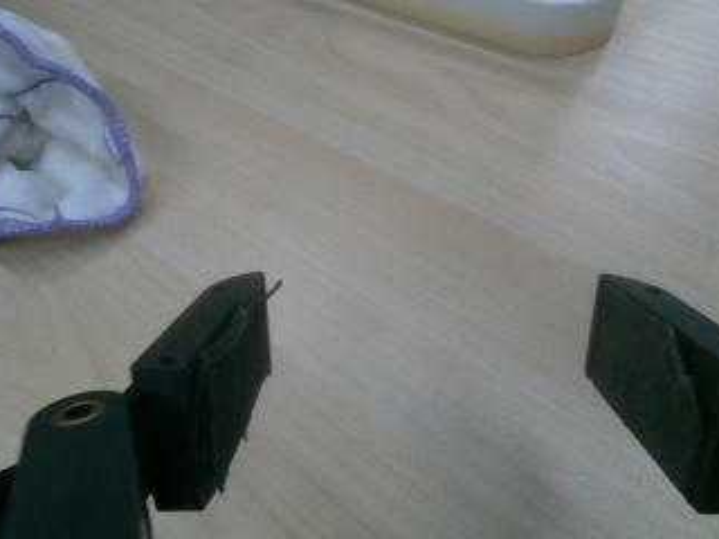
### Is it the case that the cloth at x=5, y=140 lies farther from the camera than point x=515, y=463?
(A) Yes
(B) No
A

